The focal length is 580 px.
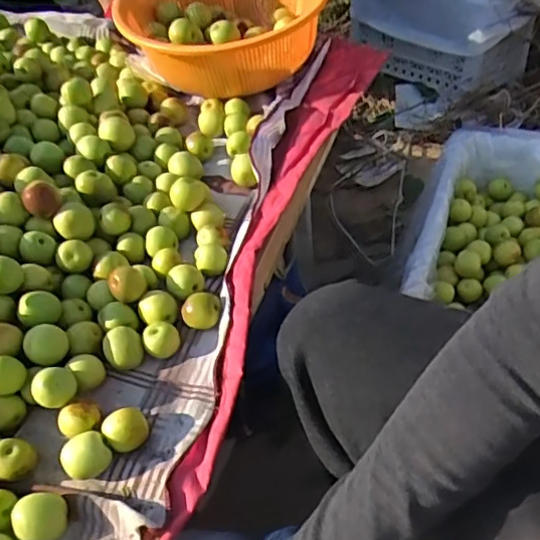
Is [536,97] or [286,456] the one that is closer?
[286,456]

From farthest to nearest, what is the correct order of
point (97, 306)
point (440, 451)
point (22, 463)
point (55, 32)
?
point (55, 32) → point (97, 306) → point (22, 463) → point (440, 451)

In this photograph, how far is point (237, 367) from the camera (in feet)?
1.578

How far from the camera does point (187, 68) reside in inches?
29.00

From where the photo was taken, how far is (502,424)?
34.0cm

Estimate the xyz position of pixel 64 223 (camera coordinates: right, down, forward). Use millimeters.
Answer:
(-192, -41, 578)

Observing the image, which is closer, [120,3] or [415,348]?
[415,348]

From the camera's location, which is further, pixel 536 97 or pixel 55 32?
pixel 536 97

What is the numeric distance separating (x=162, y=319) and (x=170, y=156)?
23.9 centimetres

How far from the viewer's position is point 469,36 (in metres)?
1.373

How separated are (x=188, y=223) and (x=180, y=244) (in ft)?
0.077

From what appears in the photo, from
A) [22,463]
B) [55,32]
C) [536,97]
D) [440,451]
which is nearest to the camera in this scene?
[440,451]

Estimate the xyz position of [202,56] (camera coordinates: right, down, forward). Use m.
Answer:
(-0.074, -0.240, 0.705)

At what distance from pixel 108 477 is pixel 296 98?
0.516 meters

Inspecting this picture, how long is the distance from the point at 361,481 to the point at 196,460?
13.0 cm

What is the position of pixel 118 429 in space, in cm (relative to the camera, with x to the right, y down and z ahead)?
(-11.3, 12.1, 43.8)

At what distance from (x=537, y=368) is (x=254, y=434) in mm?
549

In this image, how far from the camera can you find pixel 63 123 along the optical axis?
730 mm

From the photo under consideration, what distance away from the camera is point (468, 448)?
34.8cm

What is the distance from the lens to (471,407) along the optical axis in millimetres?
344

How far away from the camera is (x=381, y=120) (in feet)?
4.707

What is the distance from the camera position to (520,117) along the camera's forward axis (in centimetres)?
140.1
